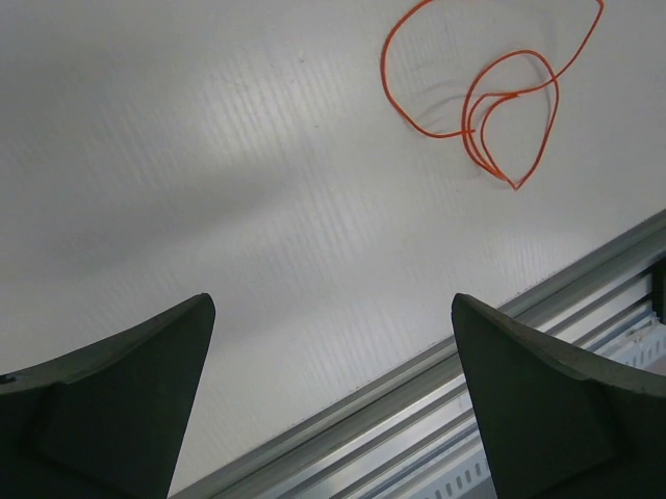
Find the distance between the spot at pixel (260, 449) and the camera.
It's 27.2 cm away.
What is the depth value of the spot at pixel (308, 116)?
Depth: 22.0 cm.
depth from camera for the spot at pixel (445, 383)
It's about 31.7 cm away.
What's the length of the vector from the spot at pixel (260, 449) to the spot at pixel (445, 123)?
Around 24.4 cm.
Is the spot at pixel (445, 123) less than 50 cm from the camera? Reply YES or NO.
YES.
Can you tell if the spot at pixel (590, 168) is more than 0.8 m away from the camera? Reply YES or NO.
NO.
